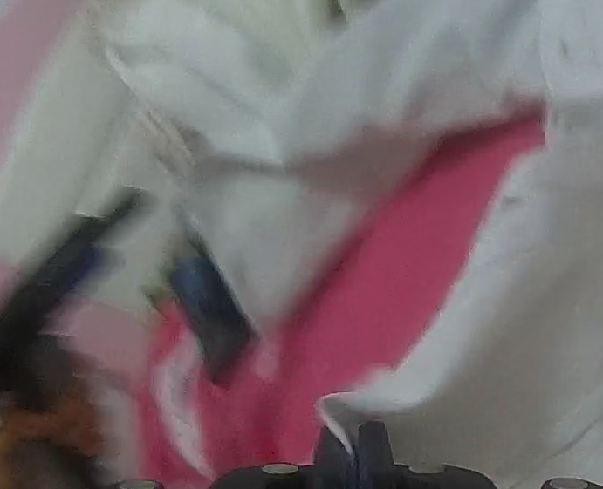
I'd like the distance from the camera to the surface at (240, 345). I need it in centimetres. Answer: 57.9
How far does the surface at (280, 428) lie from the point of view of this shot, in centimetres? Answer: 42.5
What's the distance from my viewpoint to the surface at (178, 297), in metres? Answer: 0.640
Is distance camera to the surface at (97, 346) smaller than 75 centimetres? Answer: No
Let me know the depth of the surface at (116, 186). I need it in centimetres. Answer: 115.6
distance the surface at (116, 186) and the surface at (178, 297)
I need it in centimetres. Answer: 58.0
